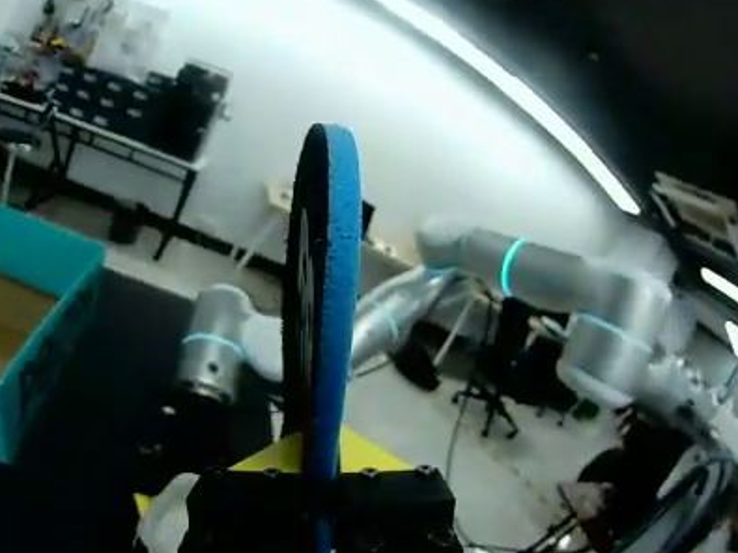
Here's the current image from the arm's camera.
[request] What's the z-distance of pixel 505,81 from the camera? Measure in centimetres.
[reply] 287.9 centimetres.
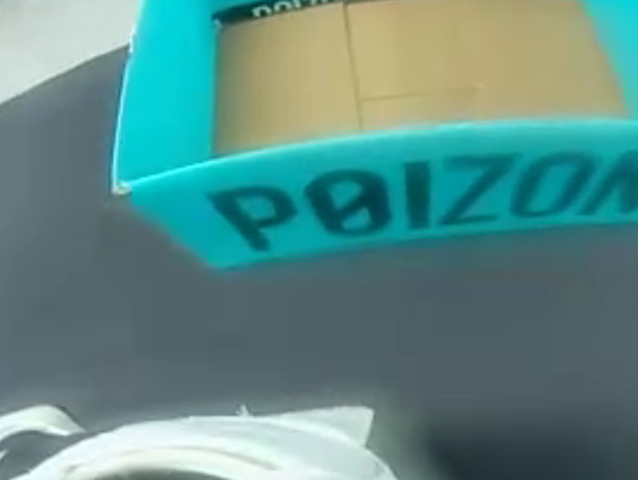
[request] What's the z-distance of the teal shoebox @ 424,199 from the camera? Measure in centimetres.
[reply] 33.0 centimetres.
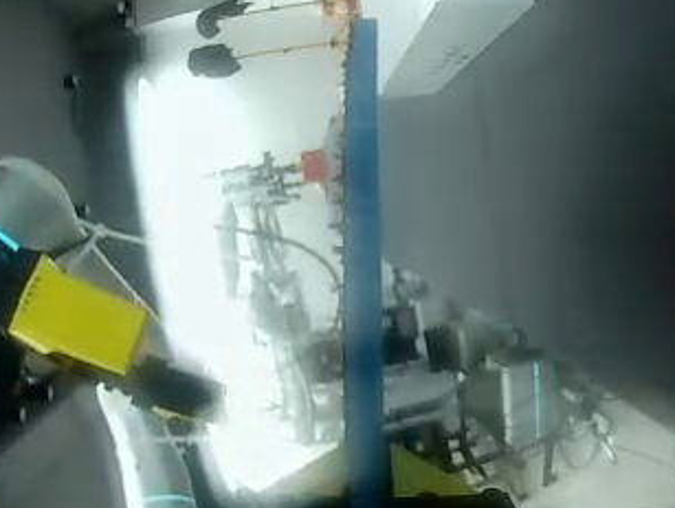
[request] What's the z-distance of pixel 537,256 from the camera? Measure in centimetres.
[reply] 51.0 centimetres.
